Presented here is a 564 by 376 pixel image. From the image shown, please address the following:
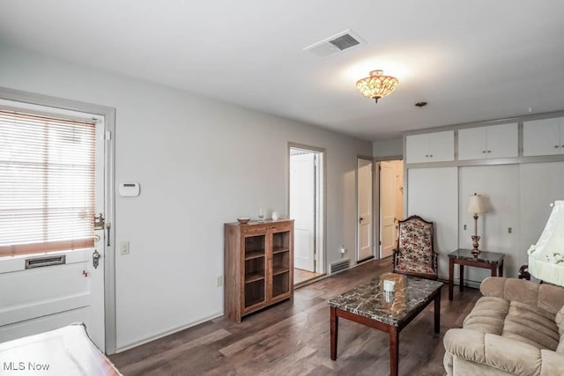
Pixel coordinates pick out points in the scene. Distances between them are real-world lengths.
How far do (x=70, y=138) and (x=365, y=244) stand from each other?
17.8ft

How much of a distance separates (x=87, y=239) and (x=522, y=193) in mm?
5334

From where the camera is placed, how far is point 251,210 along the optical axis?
13.0 feet

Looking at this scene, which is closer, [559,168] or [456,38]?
[456,38]

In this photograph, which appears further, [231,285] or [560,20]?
[231,285]

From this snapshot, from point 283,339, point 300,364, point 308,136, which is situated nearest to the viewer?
point 300,364

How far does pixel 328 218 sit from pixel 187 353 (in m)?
3.17

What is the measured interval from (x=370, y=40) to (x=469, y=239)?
3898mm

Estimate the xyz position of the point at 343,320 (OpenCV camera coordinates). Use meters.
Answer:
(0.71, 1.53, 3.40)

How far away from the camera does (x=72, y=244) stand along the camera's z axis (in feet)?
8.30

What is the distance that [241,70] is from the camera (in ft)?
8.68

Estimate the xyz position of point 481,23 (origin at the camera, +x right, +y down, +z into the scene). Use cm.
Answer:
(129, -106, 190)

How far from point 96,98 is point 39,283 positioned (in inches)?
63.4

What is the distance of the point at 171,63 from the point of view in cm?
252

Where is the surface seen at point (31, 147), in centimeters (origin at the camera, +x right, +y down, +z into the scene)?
(-199, -32, 234)

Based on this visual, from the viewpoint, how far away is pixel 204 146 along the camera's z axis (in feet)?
11.2

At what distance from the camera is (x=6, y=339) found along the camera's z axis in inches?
87.4

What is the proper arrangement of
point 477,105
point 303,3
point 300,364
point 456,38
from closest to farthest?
point 303,3 < point 456,38 < point 300,364 < point 477,105

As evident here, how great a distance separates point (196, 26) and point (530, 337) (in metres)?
3.19

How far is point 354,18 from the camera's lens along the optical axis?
1.86 metres

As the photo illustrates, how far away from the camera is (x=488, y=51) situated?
90.0 inches

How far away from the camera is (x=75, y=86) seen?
252cm

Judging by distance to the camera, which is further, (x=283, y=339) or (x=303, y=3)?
(x=283, y=339)
